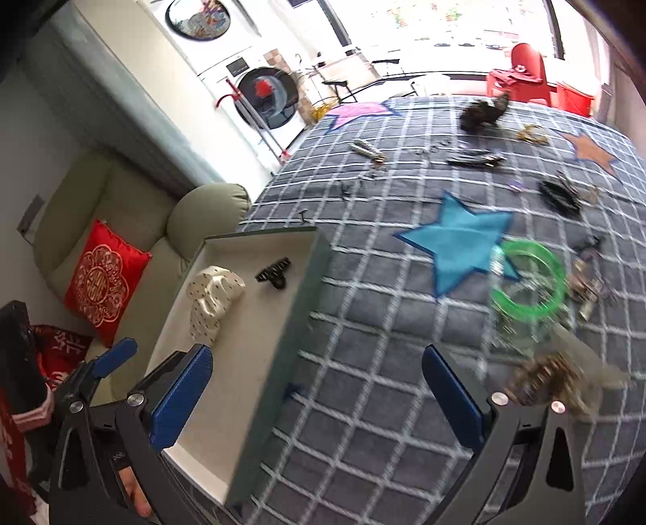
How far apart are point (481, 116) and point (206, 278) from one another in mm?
438

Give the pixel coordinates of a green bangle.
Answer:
[529, 282]

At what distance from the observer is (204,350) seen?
9.9 centimetres

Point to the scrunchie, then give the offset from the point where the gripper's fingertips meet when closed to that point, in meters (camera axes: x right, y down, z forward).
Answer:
[212, 299], offset (-0.112, -0.012, 0.121)

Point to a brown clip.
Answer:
[545, 379]

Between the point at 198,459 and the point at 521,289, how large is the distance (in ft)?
1.194

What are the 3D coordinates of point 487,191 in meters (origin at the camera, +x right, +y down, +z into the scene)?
(0.193, -0.096, 0.220)

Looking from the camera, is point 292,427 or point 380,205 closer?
point 292,427

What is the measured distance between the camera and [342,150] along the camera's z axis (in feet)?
1.248

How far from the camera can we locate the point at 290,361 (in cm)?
21.2

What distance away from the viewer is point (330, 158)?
380 mm

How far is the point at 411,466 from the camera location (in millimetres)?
132

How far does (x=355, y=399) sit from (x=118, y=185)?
1.213 m

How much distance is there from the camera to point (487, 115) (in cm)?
24.4

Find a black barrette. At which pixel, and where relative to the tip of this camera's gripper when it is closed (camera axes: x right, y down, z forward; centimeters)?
(477, 158), offset (20.6, -18.8, 11.5)

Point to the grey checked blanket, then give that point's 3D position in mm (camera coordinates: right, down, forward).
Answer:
[363,363], at (39, 72, 194)

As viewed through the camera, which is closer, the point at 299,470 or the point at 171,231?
the point at 299,470

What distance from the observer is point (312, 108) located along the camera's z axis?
1.779 meters

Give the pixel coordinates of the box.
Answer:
(283, 323)

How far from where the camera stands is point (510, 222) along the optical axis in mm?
190

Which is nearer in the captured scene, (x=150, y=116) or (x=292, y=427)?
(x=292, y=427)

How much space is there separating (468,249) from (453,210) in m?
0.053

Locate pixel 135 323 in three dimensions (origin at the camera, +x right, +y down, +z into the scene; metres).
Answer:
(-0.541, 0.143, 0.593)
